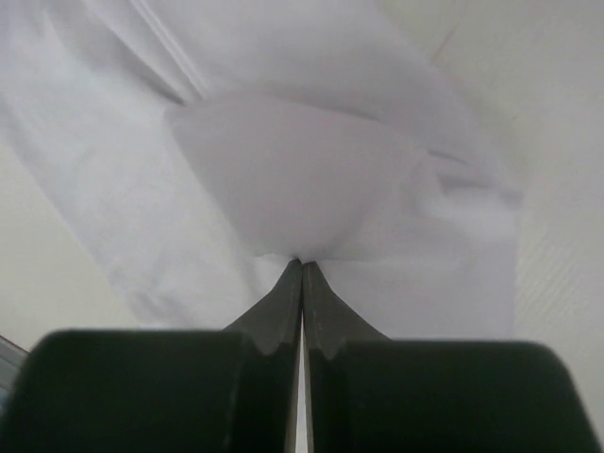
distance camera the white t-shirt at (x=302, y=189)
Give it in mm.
About 257 mm.

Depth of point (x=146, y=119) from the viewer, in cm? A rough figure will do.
About 26 cm.

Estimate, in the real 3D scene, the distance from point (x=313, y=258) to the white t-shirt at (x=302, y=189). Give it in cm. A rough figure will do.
About 5 cm.

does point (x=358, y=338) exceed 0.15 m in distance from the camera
No.

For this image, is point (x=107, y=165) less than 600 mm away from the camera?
Yes.

